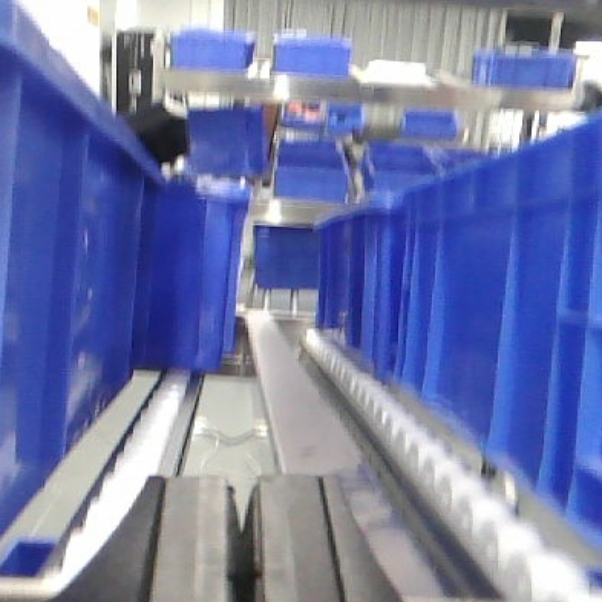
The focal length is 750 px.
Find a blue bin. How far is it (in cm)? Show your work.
Position in the image: (192, 232)
Endpoints: (179, 369), (199, 181)
Size in pixels = √((199 − 179)² + (369 − 181)²) = 189 px
True size ≈ 17.0 cm
Distance from the camera = focal length × true size ÷ size in pixels = 750 × 17.0 ÷ 189 = 67.5 cm
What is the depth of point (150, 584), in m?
0.08
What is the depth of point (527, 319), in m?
0.35
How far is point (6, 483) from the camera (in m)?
0.26
